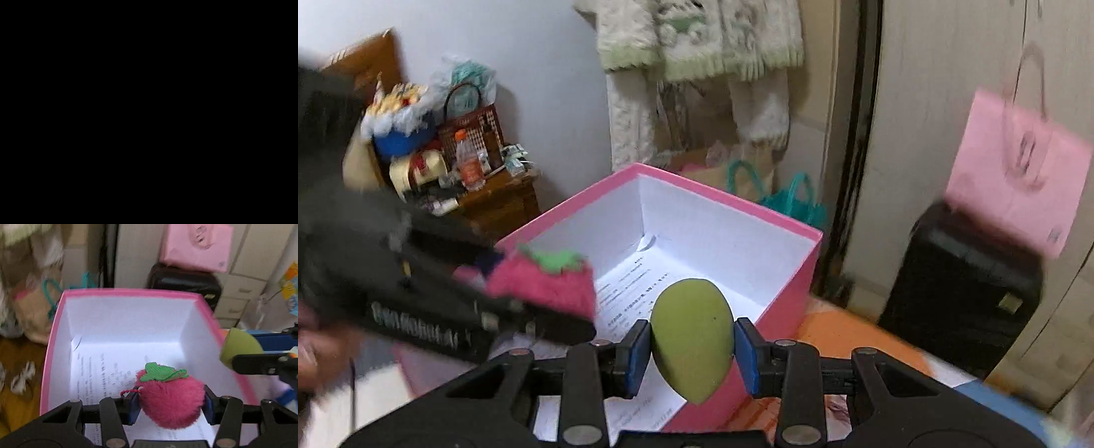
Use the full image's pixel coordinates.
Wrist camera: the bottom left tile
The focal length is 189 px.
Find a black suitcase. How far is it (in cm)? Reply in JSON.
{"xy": [185, 283], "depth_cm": 82.9}
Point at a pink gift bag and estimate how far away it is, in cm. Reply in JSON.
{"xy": [199, 243], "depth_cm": 77.5}
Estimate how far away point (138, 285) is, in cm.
102.4
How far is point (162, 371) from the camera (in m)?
0.142
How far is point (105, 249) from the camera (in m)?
1.001
